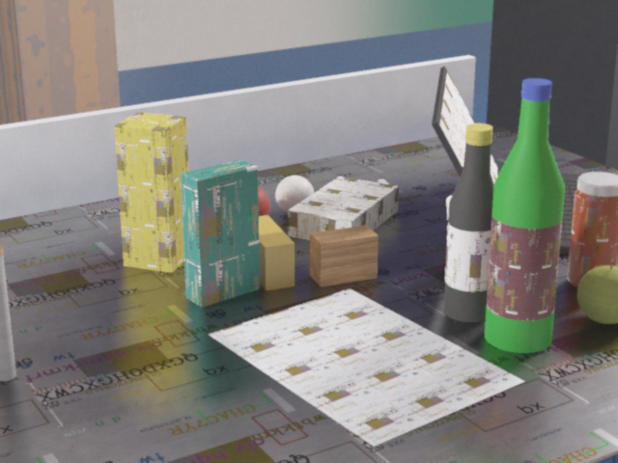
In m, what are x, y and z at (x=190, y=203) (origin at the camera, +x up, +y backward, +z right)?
(0.034, -1.338, -0.140)

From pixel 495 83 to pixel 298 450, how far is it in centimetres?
277.7

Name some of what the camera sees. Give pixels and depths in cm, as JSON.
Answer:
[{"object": "jar", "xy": [594, 225], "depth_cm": 138.0}]

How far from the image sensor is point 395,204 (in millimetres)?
1670

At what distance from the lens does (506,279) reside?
4.074 ft

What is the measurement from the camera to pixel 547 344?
50.34 inches

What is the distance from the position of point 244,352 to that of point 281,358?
4.4 centimetres

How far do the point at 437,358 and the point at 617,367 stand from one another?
195 mm

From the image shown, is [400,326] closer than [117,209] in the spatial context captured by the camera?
Yes

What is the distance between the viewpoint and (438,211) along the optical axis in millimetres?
1682

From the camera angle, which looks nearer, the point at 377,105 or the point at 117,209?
the point at 117,209

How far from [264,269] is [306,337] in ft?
0.480

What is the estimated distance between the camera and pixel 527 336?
4.129 ft

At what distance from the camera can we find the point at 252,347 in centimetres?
127.8

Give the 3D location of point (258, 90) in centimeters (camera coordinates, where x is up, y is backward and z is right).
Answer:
(23.9, -191.3, -8.6)

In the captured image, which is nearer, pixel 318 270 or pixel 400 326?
pixel 400 326

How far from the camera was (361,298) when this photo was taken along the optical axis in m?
1.399

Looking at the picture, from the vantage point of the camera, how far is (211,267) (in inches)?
53.79
